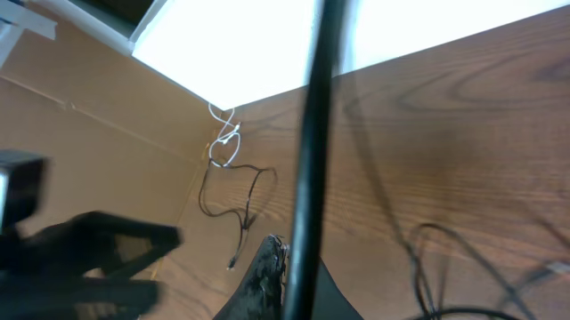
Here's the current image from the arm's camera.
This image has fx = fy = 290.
Depth to the spot at pixel (93,184), please. (Unit: metres) Round it. Answer: 0.83 m
Please report the distance between the lens and the spot at pixel (378,259). (Unit: metres) Round it. Answer: 0.42 m
How far does the camera sit from the spot at pixel (31,64)? (Unit: metres) Round it. Answer: 0.75 m
Find the depth of the spot at pixel (539,54). (Unit: metres) Round it. Answer: 0.37 m
